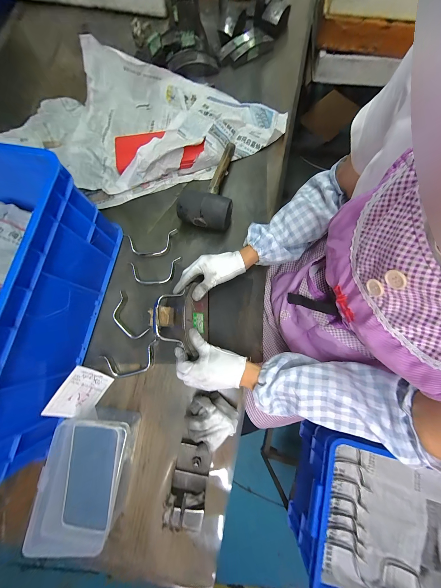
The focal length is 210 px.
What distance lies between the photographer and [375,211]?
0.23 m

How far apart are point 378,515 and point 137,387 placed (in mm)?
700

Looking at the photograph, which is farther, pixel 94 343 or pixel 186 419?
pixel 94 343

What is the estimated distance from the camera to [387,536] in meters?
0.53

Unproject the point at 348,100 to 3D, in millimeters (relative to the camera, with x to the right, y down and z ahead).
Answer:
(823, -1248, 1331)

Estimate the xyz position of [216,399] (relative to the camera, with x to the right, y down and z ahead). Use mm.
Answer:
(-8, 205, 402)

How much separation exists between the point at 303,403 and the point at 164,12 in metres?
1.15

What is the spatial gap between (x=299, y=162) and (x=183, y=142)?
1195mm

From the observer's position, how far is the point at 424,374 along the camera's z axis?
20.5 cm

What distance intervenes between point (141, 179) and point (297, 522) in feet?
3.30

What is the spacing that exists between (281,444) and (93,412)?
105.6cm

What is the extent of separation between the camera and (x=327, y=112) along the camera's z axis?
1354mm

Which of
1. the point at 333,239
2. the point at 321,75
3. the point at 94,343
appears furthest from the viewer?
the point at 321,75

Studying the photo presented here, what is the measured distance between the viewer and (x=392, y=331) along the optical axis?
0.23m

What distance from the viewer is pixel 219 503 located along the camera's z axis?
15.20 inches

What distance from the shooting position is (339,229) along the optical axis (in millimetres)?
283

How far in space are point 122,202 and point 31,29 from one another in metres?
0.80

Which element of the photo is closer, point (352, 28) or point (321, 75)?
point (352, 28)

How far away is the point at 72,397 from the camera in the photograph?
399 mm

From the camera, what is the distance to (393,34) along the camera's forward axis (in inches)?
30.61

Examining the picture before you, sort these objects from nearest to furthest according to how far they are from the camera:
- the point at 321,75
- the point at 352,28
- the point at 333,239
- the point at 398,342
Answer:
the point at 398,342, the point at 333,239, the point at 352,28, the point at 321,75

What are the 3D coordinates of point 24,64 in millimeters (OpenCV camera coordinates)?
(-579, -676, 609)

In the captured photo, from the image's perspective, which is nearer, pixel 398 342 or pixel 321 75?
pixel 398 342
